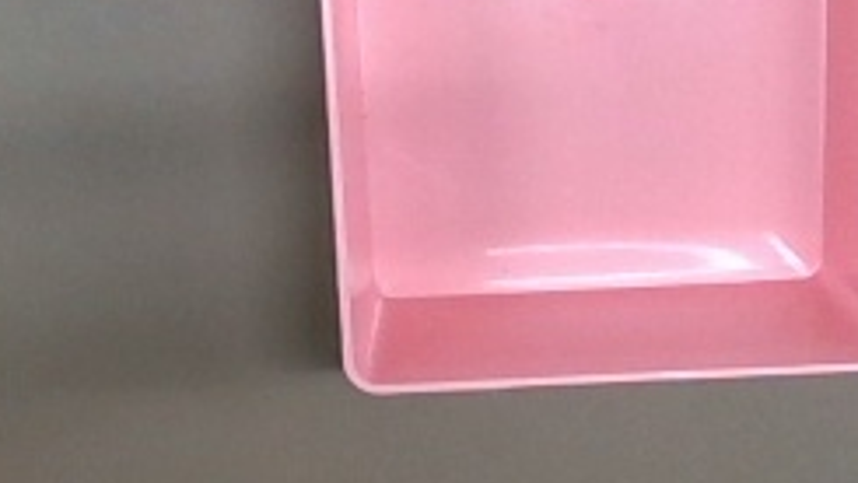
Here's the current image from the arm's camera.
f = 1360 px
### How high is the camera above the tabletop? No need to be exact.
About 0.64 m

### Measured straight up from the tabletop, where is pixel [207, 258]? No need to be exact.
About 0.00 m

